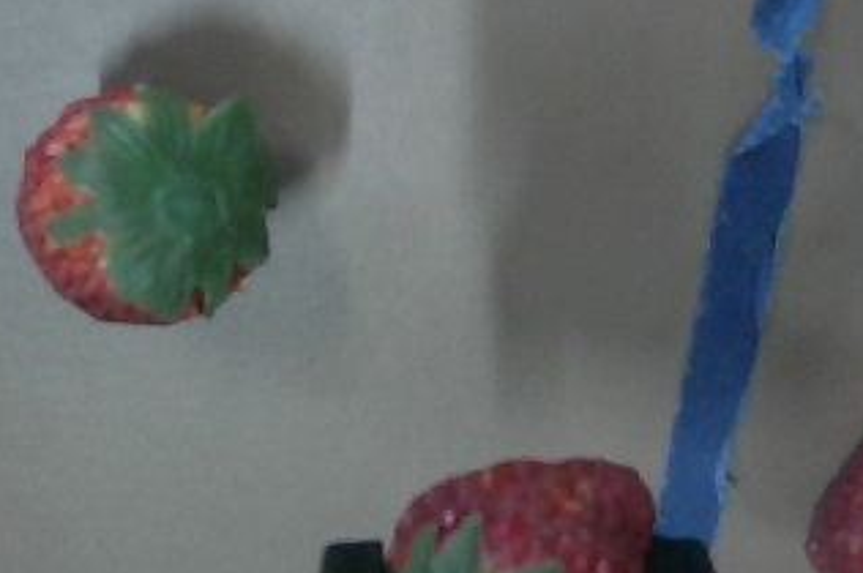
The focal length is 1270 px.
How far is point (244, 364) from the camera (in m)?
0.189
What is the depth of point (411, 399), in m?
0.189
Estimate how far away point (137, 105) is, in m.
0.153
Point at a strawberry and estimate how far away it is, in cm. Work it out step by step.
Location: (148, 189)
Opposite edges: (17, 206), (269, 206)
Apparent size = 269 - 17 = 252 px
Physical size ≈ 3.0 cm
Depth = focal length · physical size / apparent size = 1270 · 3.0 / 252 = 15.1 cm
